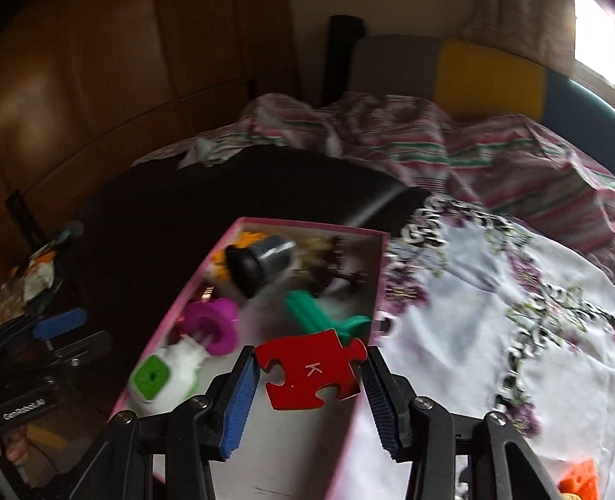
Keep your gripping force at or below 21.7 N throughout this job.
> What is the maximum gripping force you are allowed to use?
The maximum gripping force is 21.7 N.
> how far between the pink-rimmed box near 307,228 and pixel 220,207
They're about 20.0 cm apart.
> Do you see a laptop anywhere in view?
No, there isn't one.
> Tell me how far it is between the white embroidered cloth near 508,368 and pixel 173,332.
Estimated: 33.3 cm.
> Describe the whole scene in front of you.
A gripper is holding a red puzzle-like piece above an open box containing several small colourful items. The box sits beside a white cloth with a floral pattern. Striped fabric and a panel with grey, yellow and blue sections are in the background.
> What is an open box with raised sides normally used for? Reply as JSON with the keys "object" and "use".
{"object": "open box", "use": "holding and storing small items"}
